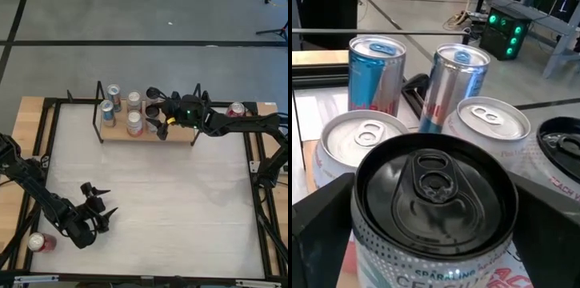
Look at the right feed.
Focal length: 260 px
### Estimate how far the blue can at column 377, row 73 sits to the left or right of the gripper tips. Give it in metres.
left 0.031

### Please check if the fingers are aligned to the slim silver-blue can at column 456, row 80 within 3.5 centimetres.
no

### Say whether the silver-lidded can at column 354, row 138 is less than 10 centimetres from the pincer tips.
yes

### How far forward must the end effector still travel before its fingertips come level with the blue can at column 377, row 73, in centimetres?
13.6

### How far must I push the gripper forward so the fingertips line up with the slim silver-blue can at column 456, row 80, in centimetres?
14.6

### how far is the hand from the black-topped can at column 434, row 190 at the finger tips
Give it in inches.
0.8

